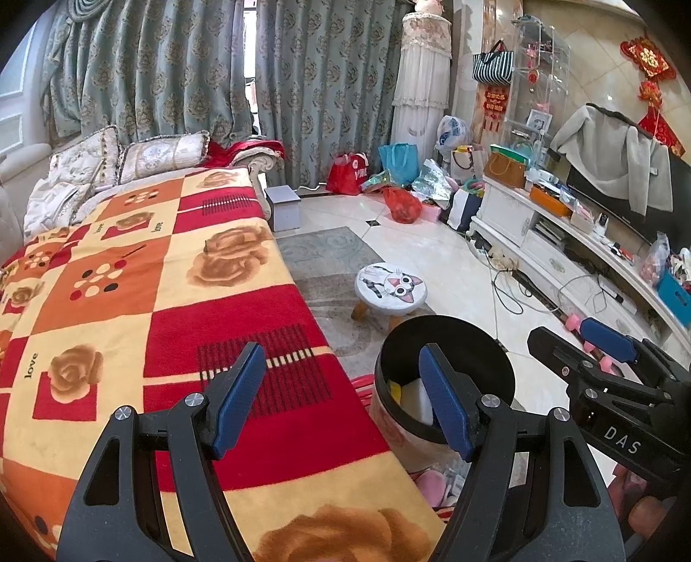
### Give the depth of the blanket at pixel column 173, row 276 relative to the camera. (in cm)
About 39.5 cm

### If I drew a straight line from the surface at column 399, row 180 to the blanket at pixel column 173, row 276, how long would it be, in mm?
About 1956 mm

